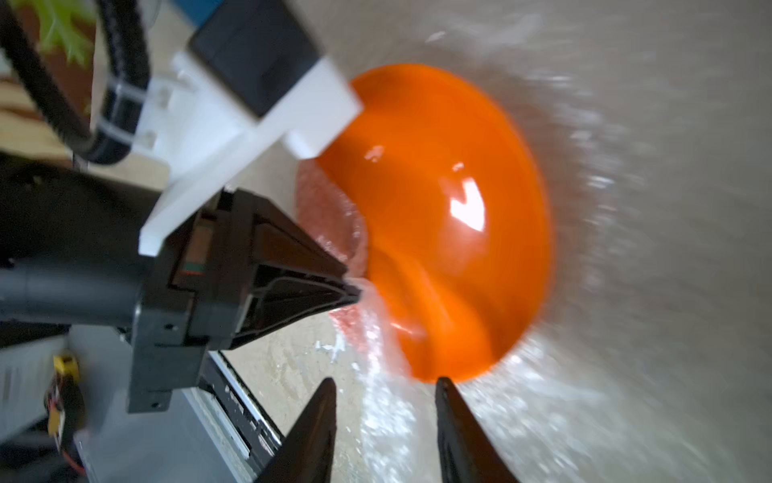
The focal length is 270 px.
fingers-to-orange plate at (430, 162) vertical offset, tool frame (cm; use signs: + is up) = 5.7
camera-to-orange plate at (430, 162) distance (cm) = 15.1
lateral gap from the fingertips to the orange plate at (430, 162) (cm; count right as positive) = 2.5
